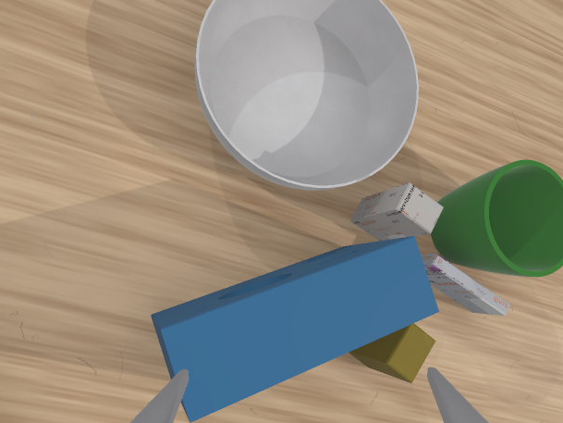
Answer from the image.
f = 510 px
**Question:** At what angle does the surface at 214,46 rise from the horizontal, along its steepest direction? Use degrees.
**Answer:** 58

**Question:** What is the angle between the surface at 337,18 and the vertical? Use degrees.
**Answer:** 28

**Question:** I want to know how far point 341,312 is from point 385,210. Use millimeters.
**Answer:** 71

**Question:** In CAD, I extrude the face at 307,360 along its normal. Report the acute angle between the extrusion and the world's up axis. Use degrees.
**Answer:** 0

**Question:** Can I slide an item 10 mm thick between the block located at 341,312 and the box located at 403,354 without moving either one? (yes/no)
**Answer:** No

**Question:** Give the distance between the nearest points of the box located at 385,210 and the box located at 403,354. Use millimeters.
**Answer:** 44

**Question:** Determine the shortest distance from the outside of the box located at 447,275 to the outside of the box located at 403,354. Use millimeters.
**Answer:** 37

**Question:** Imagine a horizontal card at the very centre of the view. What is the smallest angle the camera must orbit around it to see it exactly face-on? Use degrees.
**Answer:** 18

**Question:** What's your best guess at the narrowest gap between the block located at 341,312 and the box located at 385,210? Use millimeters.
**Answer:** 15

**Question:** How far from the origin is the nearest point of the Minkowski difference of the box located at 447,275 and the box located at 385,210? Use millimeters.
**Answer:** 21

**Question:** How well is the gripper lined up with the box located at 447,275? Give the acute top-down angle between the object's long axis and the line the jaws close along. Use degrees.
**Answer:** 31

